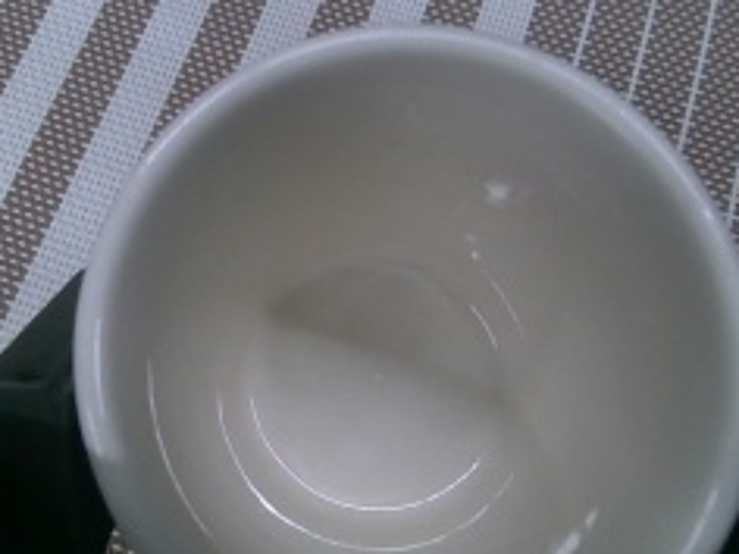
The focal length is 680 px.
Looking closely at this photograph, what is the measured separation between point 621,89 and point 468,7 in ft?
0.124

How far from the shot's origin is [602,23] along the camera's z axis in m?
0.152

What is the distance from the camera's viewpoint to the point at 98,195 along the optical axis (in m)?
0.136

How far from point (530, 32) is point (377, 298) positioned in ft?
0.275

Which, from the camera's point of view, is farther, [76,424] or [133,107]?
[133,107]

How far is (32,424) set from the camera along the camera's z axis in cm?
6.6

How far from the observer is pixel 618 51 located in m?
0.151

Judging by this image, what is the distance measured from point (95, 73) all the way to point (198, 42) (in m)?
0.023

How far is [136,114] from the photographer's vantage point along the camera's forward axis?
14.1cm

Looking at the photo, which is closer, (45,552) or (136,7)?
(45,552)

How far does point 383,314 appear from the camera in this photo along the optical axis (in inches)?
3.93

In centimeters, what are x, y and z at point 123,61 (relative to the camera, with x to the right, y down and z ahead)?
(-5.4, -4.7, 14.3)

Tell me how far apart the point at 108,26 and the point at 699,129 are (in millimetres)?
130

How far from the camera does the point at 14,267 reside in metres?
0.132

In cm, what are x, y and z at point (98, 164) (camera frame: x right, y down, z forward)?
(-5.7, -2.4, 13.8)

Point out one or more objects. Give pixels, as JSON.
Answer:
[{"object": "white cup", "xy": [418, 339]}]

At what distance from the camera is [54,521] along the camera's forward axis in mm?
68
